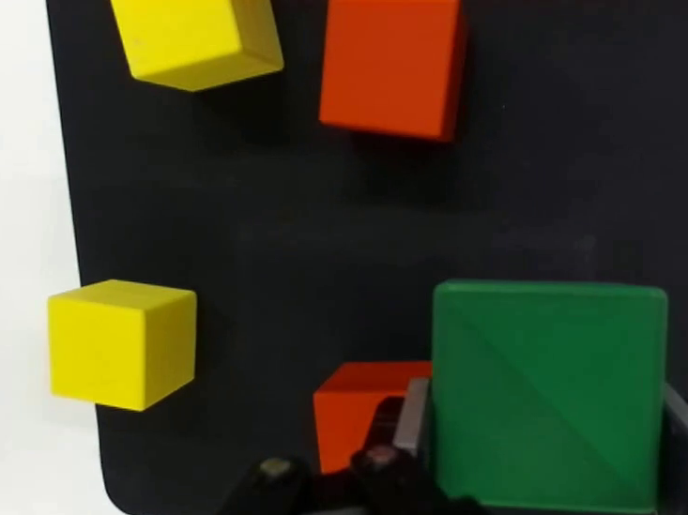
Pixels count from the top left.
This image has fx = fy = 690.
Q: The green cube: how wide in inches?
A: 2.0
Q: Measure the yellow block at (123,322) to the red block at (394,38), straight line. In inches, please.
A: 6.6
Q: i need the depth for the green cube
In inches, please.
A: 6.0
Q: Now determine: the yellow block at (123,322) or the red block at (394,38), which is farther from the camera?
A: yellow block
